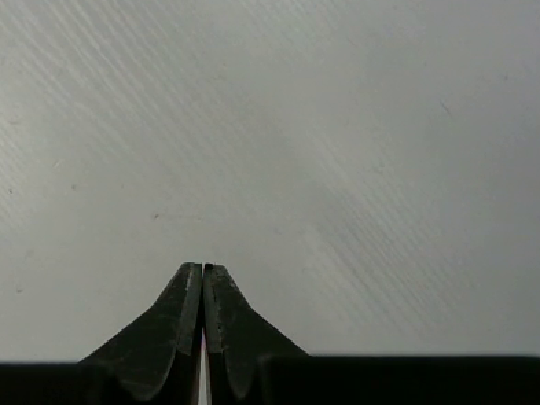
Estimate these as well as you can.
The distance from the camera to the spot at pixel (173, 155) is 21 cm.
The distance from the camera to the spot at pixel (375, 175) is 22 cm.
The distance from the camera to the spot at pixel (57, 349) is 22 cm.
